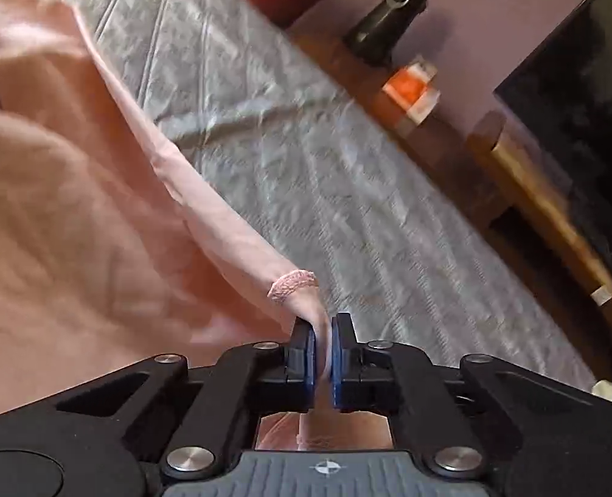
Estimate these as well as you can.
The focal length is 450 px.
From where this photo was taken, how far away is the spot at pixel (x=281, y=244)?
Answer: 29.0 cm.
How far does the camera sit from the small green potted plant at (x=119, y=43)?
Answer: No small green potted plant in view, so I can't say.
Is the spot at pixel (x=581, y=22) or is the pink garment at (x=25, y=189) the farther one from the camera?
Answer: The spot at pixel (x=581, y=22).
